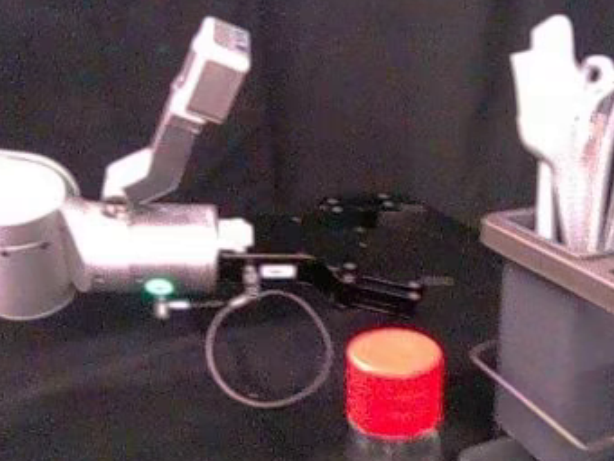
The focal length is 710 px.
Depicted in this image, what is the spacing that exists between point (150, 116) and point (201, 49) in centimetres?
49.4

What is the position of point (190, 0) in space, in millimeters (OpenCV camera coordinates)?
(-129, -257, 800)

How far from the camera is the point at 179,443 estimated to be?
1.515 feet

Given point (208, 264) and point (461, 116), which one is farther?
point (461, 116)

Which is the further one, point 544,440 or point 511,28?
point 511,28

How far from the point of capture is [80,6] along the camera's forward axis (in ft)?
2.535

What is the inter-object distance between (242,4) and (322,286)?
471mm

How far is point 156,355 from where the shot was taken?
1.848 feet

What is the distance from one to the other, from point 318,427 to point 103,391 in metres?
0.161

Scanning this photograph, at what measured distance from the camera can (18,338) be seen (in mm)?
594

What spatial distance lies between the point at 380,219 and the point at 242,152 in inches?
15.81

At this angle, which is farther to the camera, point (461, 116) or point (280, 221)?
point (461, 116)

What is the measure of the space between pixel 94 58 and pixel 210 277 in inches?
17.82

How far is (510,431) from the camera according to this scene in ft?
1.253

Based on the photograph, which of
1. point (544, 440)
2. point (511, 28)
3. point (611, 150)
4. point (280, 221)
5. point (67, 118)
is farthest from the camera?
point (511, 28)

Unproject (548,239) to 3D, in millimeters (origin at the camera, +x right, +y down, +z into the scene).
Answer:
(119, 4, 346)

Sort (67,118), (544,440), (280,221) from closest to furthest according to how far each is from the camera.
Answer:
(544,440), (280,221), (67,118)

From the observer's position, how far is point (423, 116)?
3.067 ft

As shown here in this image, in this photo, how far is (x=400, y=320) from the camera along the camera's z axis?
2.014 ft

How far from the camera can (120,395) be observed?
20.24 inches

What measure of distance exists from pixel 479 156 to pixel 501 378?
63.2cm

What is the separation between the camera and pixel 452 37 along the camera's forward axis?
0.898 m

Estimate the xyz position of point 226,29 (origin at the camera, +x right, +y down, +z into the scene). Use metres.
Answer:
(-0.042, -0.105, 0.376)
